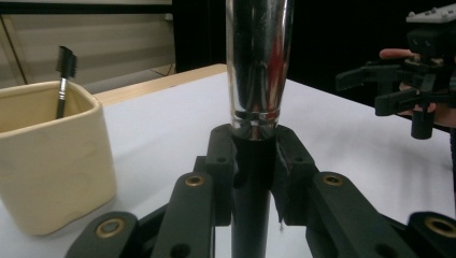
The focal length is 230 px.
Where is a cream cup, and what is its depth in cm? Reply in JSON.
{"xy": [51, 156], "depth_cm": 17.3}
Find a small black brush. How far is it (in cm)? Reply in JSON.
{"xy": [65, 75], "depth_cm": 22.0}
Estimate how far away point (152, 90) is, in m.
0.524
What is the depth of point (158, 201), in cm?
25.1
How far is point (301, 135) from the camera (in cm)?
39.6
